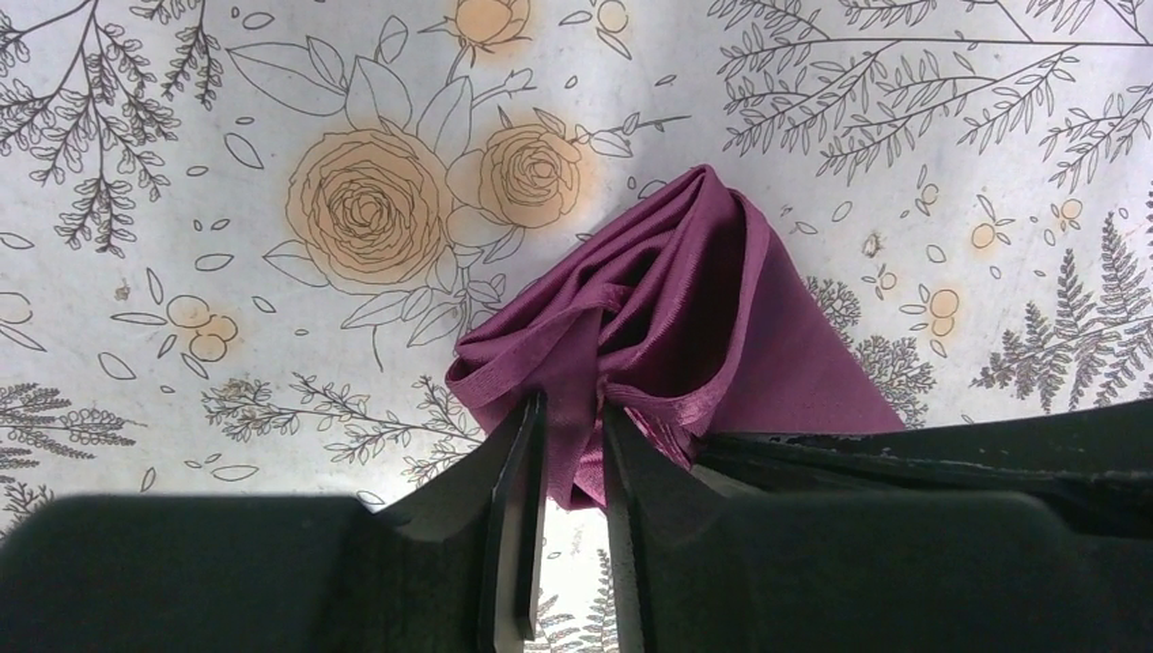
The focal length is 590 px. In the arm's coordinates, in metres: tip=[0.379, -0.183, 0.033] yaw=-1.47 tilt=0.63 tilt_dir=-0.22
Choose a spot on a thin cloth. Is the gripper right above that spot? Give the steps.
Thin cloth: pixel (670, 325)
Where the gripper would land: (570, 406)
Offset right in the image: about 0.021 m
Offset up in the image: about 0.023 m
Image right, in the arm's axes = (cos(yaw), sin(yaw)) = (cos(-1.47), sin(-1.47)) = (0.101, -0.995)
Image up, in the arm's axes = (-sin(yaw), cos(yaw)) = (0.995, 0.101)
Move = offset right * image right + offset up * image up = 0.021 * (0.101, -0.995) + 0.023 * (0.995, 0.101) = (0.025, -0.019) m
New position = tip + move = (0.379, -0.183) + (0.025, -0.019) = (0.404, -0.202) m
Length of the move = sqrt(0.025^2 + (-0.019)^2) = 0.031 m
Lined up (within 0.02 m)? 0.031 >= 0.02, so no
